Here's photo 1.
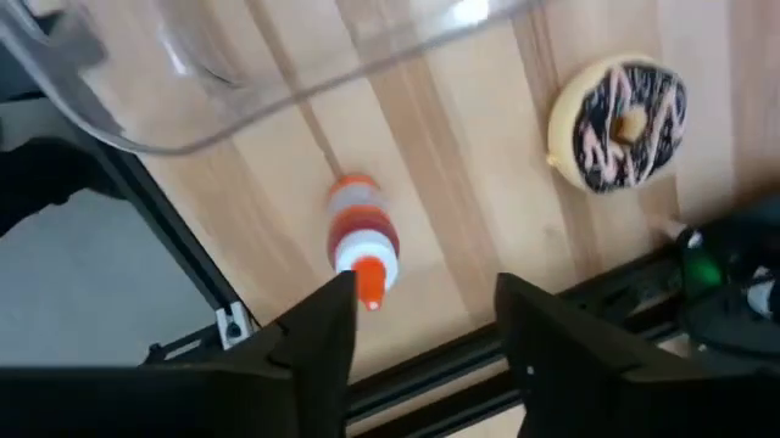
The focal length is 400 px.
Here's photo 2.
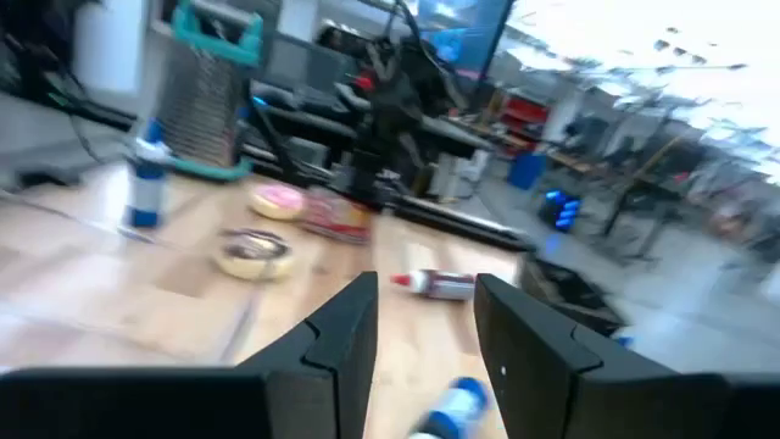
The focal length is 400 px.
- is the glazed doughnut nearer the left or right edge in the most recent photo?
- left
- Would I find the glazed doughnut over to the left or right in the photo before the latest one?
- right
